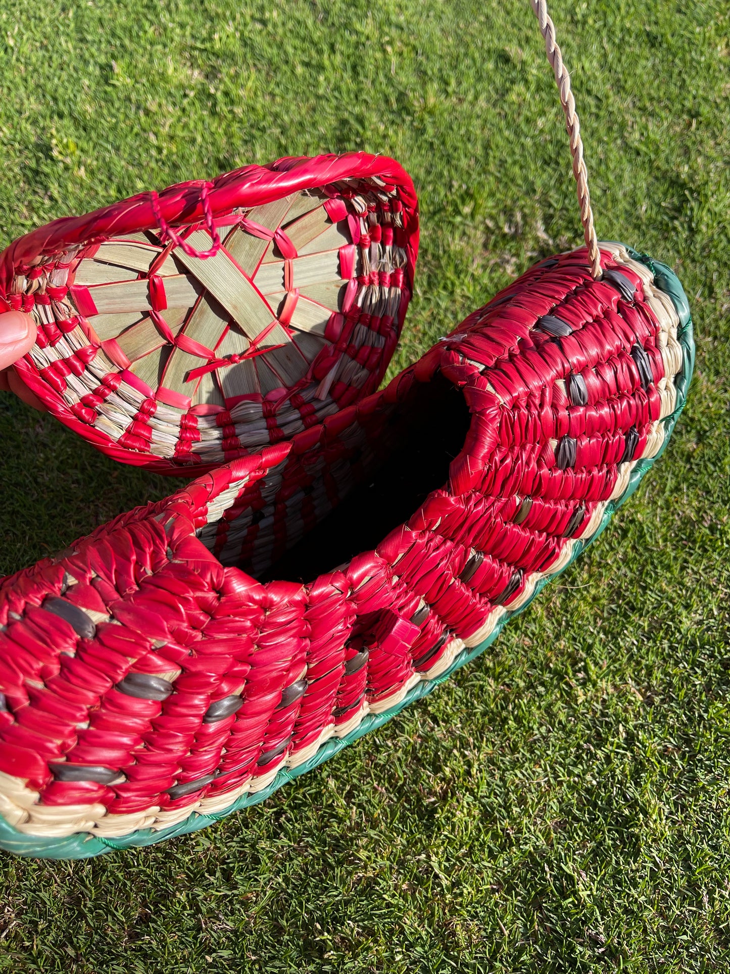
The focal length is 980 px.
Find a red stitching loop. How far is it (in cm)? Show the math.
Pixel: (177, 238)
Edge pixels: (150, 198), (219, 248)
Size in the image = √((219 - 150)² + (248 - 198)²) = 85 px
Physical size ≈ 3.2 cm
Depth = focal length · physical size / size in the image = 980 · 3.2 / 85 = 36.9 cm
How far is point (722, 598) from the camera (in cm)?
52.9
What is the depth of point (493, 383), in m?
0.371
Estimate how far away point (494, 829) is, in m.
0.473
